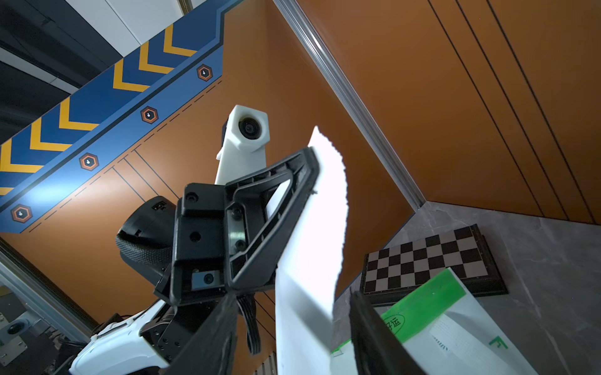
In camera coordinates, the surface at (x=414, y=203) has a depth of 81.0 cm.
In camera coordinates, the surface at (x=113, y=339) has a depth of 26.2 cm.
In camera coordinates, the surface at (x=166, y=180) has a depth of 62.0 cm.
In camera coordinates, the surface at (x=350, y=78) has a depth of 70.2 cm.
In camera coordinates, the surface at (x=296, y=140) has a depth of 70.8 cm.
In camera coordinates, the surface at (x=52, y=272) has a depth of 56.2 cm.
